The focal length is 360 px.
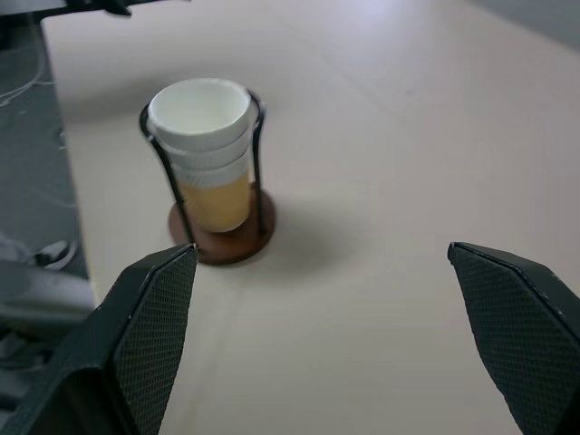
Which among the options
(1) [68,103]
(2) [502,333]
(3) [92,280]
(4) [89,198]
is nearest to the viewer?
(2) [502,333]

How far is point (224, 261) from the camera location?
0.314m

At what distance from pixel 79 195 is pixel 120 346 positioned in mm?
371

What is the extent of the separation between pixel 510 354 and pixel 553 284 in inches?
0.68

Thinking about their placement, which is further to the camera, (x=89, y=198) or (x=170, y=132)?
(x=89, y=198)

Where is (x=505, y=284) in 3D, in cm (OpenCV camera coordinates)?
(4.7, 1.4, 7.8)

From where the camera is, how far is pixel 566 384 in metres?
0.061

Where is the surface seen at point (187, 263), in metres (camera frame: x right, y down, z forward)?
(-0.026, 0.011, 0.094)

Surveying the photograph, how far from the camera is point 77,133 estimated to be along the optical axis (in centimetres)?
43.8

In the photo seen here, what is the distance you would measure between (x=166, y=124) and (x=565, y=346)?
0.748 feet

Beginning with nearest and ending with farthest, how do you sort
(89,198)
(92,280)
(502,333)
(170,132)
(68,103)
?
1. (502,333)
2. (170,132)
3. (92,280)
4. (89,198)
5. (68,103)

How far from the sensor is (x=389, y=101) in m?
0.493

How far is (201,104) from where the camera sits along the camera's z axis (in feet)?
0.813

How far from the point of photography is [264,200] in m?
0.361

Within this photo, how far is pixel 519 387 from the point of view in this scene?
0.073m

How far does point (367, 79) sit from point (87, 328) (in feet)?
1.770

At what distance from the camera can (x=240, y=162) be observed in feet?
0.888

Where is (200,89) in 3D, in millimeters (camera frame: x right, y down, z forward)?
(-63, -94, 254)

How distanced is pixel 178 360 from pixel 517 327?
74mm

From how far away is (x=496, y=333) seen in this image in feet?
0.265

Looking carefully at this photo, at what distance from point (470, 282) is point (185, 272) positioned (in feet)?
0.242

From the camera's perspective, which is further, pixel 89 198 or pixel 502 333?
pixel 89 198
